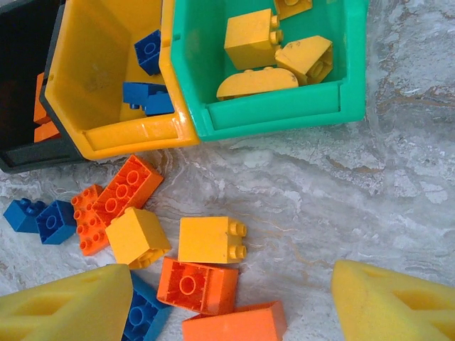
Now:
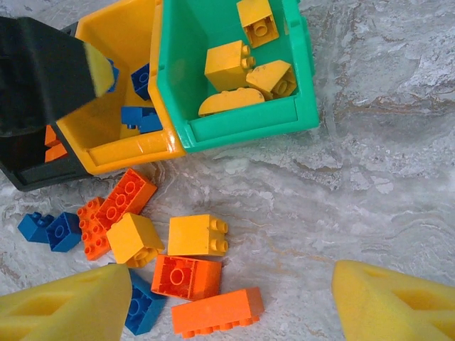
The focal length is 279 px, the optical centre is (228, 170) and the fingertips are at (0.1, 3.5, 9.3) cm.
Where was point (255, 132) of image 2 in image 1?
[286, 122]
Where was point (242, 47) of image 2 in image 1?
[270, 17]
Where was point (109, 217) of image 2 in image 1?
[109, 209]
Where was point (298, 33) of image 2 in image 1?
[356, 2]
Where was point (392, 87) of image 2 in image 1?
[451, 75]
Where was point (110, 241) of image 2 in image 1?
[110, 237]
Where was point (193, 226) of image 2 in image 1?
[208, 229]
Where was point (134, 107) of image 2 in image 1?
[138, 83]
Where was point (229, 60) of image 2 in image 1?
[255, 32]
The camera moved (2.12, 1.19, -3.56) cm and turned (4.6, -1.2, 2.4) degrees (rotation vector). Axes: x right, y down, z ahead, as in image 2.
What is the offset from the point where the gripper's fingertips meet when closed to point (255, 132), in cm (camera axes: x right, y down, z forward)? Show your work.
In image 1: (286, 122)
Lens distortion: small
Corrected for the turn = (286, 122) rotated by (-4.6, 1.2, -2.4) degrees = (290, 142)
Shift in x = 290 - 255 = 35 px
Pixels from centre = 290 - 228 = 62 px
Depth = (focal length · move right - pixels from centre · move ahead) / shift = (279 · 2.12 - 62 · (-3.56)) / 35 = (591.48 - (-220.72)) / 35 = 812.2 / 35 = 23.2 cm
Right of the camera = (x - centre x) · depth / focal length = (255 - 228) · 23.2 / 279 = 2.2 cm
Down from the camera = (y - centre y) · depth / focal length = (132 - 170) · 23.2 / 279 = -3.2 cm
From the fingertips = (right, down, depth) - fingertips = (2.2, -3.2, 23.2) - (0.1, 3.5, 9.3) = (2.1, -6.7, 13.9) cm
Is that point where the fingertips would close? no
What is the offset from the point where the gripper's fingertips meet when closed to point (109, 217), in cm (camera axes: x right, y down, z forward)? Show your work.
In image 1: (109, 209)
Lens distortion: small
Corrected for the turn = (109, 209) rotated by (-4.6, 1.2, -2.4) degrees = (116, 237)
Shift in y = 237 - 217 = 20 px
Pixels from centre = 237 - 170 = 67 px
Depth = (focal length · move down - pixels from centre · move ahead) / shift = (279 · 1.19 - 67 · (-3.56)) / 20 = (332.01 - (-238.52)) / 20 = 570.53 / 20 = 28.5 cm
Right of the camera = (x - centre x) · depth / focal length = (109 - 228) · 28.5 / 279 = -12.2 cm
Down from the camera = (y - centre y) · depth / focal length = (217 - 170) · 28.5 / 279 = 4.8 cm
From the fingertips = (right, down, depth) - fingertips = (-12.2, 4.8, 28.5) - (0.1, 3.5, 9.3) = (-12.3, 1.3, 19.2) cm
Is that point where the fingertips would close? no
